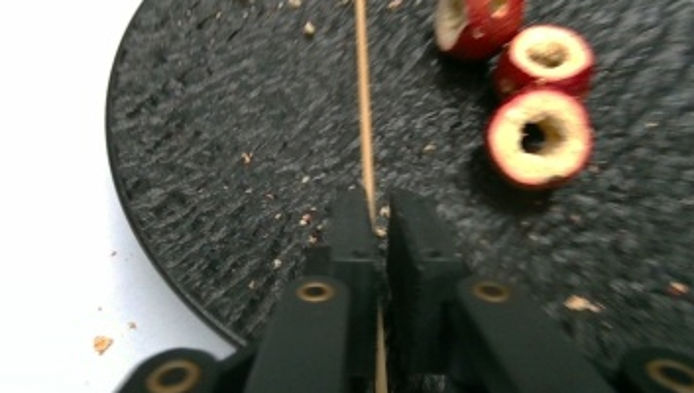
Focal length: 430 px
<question>Which is further off, pixel column 158, row 309 or pixel column 435, row 87? Use a full sentence.</question>
<answer>Measured from the camera, the farther of pixel column 158, row 309 and pixel column 435, row 87 is pixel column 435, row 87.</answer>
<question>Tell me how far it is between pixel column 345, row 242 and pixel column 71, row 207. Measure in centimeters. Use a full sentence.</question>
<answer>Pixel column 345, row 242 and pixel column 71, row 207 are 10.3 cm apart.</answer>
<question>How much larger is the depth of pixel column 578, row 327 than that of pixel column 345, row 242? Measure in centimeters. Use a full sentence.</question>
<answer>From the viewpoint, pixel column 578, row 327 is farther than pixel column 345, row 242 by approximately 2.7 cm.</answer>
<question>Camera-to-pixel column 81, row 185 range? Measure in centimeters. Use a full sentence.</question>
<answer>Looking through the camera, pixel column 81, row 185 is about 13.8 cm away.</answer>
<question>What's the depth of pixel column 634, row 114 in this frame? Measure in centimeters. Use a full sentence.</question>
<answer>The range from the camera to pixel column 634, row 114 is 14.6 cm.</answer>
<question>What distance separates pixel column 71, row 207 from the camera? Measure in centimeters. Use a full sentence.</question>
<answer>Relative to the camera, pixel column 71, row 207 sits at a depth of 13.4 cm.</answer>
